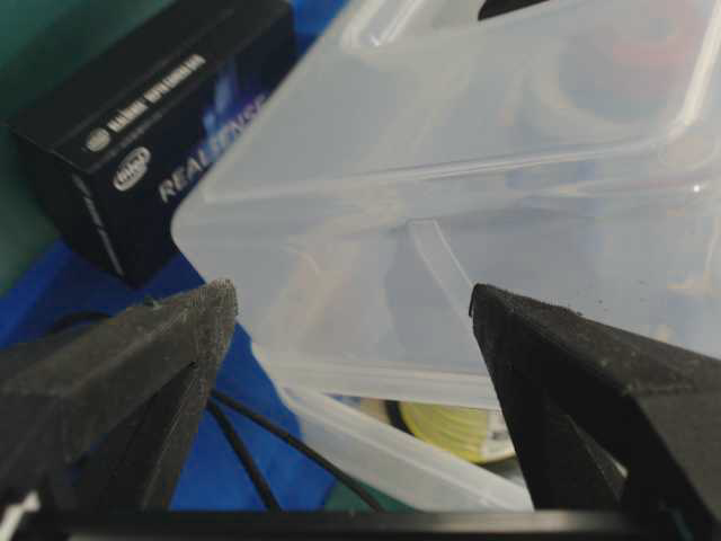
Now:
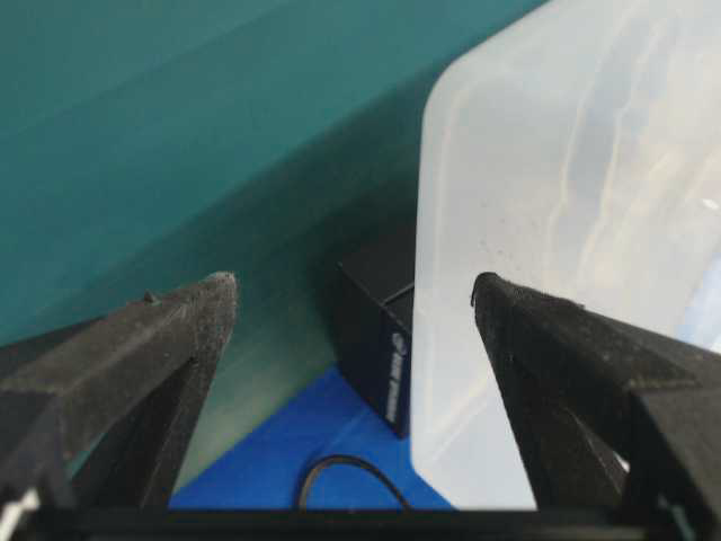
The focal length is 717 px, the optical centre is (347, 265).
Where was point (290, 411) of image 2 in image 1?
[27, 294]
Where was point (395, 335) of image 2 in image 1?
[75, 177]
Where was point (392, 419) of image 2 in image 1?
[121, 271]
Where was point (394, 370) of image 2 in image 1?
[94, 216]
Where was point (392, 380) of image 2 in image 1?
[98, 228]
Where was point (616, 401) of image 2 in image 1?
on the gripper
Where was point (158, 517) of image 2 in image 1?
on the gripper
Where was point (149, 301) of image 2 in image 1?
on the gripper
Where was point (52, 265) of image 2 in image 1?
out of view
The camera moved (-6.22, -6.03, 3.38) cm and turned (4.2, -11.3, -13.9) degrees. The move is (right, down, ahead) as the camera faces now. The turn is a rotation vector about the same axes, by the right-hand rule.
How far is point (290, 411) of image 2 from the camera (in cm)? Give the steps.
Same point in image 1: (27, 294)
Lens distortion: small
With the camera's turn undone = (27, 294) rotated by (-4.2, 11.3, 13.9) degrees = (179, 286)
Shift in y = 286 - 411 = -125 px
Pixels from centre = 286 - 265 = 21 px
Depth = (focal length · move down - pixels from centre · move ahead) / shift = (717 · (-6.03) - 21 · 3.38) / (-125) = (-4323.51 - 70.98) / (-125) = -4394.49 / (-125) = 35.2 cm
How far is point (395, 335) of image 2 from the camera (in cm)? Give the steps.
Same point in image 1: (75, 177)
Lens distortion: small
With the camera's turn undone = (75, 177) rotated by (-4.2, 11.3, 13.9) degrees = (248, 190)
Shift in x = 248 - 395 = -147 px
Pixels from centre = 248 - 347 = -99 px
Depth = (focal length · move right - pixels from centre · move ahead) / shift = (717 · (-6.22) - (-99) · 3.38) / (-147) = (-4459.74 - (-334.62)) / (-147) = -4125.12 / (-147) = 28.1 cm
